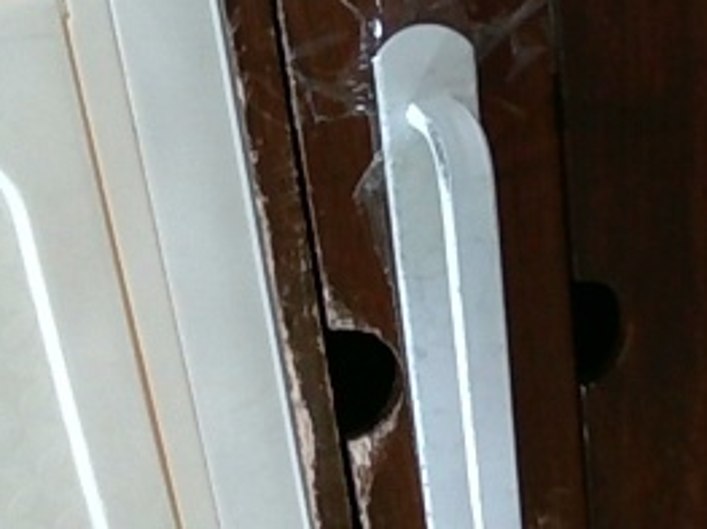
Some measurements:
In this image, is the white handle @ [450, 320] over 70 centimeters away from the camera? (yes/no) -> No
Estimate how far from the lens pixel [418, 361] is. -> Maybe 33.2 centimeters.
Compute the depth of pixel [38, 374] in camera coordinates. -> 32.4 centimeters, roughly.
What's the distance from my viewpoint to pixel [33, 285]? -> It's roughly 31.4 centimeters from the lens.
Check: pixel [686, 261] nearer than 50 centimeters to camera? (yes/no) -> Yes
